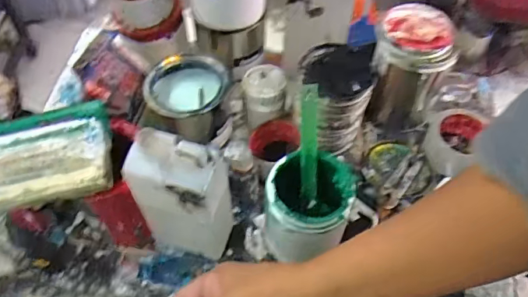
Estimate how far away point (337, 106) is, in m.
0.633
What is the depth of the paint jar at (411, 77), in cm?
72.5
